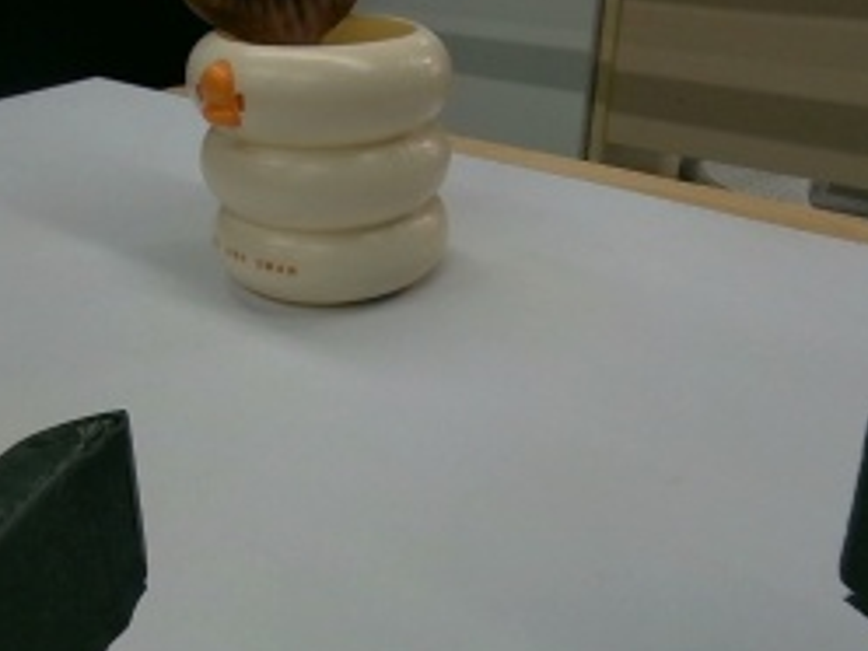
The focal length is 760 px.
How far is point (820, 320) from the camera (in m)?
0.307
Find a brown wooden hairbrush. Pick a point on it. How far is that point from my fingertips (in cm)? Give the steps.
Where the fingertips would meet: pixel (485, 435), depth ≈ 11.2 cm
Brown wooden hairbrush: pixel (274, 8), depth ≈ 29.0 cm
Forward = object depth - fingertip depth = 29.0 - 11.2 = 17.8 cm
Right of the fingertips ≈ -6.7 cm
Down from the fingertips ≈ -15.3 cm
Total distance = √(forward² + right² + down²) = √(17.8² + (-6.7)² + (-15.3)²) = 24.4 cm
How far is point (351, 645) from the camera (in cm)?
17.8
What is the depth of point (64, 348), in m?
0.288
